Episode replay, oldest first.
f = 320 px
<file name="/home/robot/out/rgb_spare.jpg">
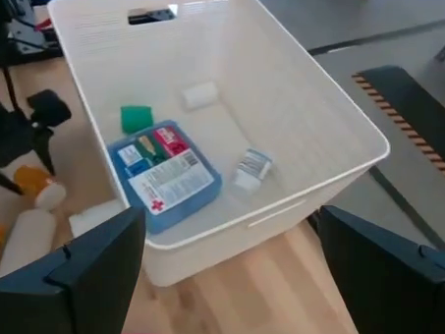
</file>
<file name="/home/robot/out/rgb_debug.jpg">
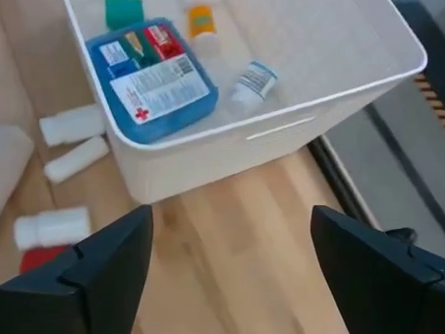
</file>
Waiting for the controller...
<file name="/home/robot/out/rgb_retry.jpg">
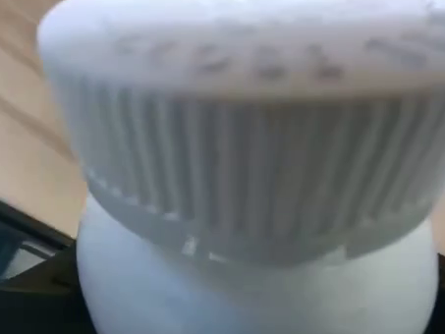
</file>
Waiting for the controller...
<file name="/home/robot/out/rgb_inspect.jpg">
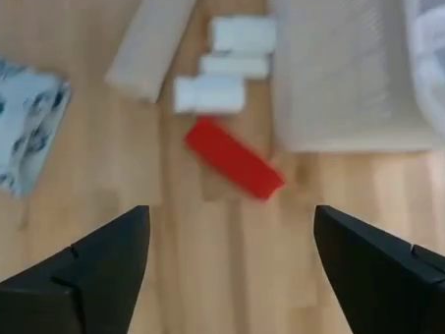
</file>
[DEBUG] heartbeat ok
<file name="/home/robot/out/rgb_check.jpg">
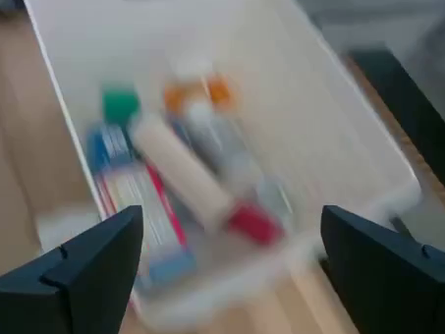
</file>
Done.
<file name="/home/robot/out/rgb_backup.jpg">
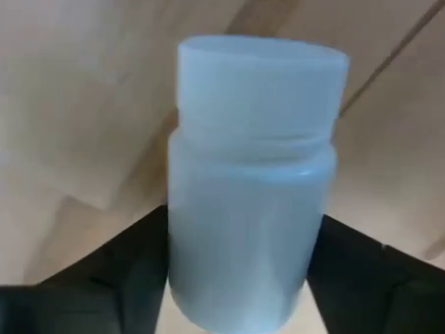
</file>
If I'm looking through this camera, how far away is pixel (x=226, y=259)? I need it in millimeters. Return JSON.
{"result_mm": 78}

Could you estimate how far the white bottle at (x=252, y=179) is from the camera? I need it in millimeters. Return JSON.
{"result_mm": 69}

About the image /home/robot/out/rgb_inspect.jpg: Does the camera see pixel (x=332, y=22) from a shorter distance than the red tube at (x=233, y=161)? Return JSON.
{"result": true}

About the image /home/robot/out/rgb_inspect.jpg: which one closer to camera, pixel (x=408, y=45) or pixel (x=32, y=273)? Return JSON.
{"result": "pixel (x=32, y=273)"}

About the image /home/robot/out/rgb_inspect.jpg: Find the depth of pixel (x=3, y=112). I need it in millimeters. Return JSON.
{"result_mm": 265}

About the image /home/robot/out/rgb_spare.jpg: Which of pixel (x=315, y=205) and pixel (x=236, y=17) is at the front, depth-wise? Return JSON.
{"result": "pixel (x=315, y=205)"}

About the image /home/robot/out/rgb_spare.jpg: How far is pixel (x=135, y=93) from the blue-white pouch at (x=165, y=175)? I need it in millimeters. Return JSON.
{"result_mm": 198}

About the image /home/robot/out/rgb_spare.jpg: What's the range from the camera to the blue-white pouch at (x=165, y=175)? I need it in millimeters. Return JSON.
{"result_mm": 466}

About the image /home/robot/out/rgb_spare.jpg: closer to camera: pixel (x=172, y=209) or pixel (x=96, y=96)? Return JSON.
{"result": "pixel (x=172, y=209)"}

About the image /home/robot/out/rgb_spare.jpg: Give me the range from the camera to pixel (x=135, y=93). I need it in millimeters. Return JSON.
{"result_mm": 578}

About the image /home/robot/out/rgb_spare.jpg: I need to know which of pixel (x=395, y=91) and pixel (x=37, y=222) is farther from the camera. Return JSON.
{"result": "pixel (x=395, y=91)"}

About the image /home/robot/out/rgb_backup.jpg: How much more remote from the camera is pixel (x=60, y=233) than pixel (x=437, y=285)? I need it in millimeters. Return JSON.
{"result_mm": 41}

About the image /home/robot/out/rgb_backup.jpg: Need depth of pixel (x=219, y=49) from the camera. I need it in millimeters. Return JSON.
{"result_mm": 65}

